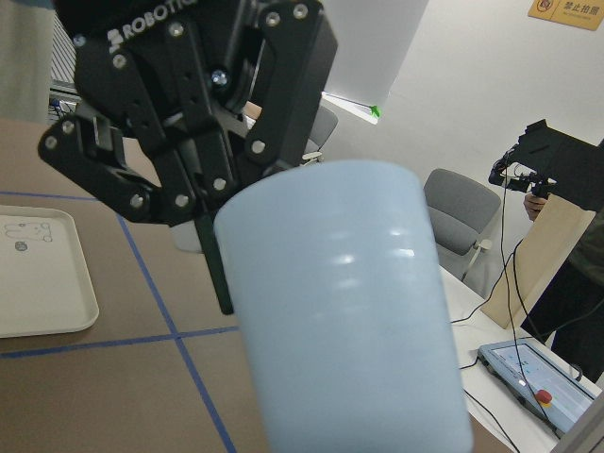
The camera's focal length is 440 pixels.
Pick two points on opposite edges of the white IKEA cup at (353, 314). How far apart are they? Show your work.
Actual span ≈ 6.0 cm
Edge pixels: (244, 336), (444, 297)
Span in pixels = √((444 − 244)² + (336 − 297)²) = 204 px
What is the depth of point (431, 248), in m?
0.134
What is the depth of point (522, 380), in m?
0.982
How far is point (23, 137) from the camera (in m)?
1.005
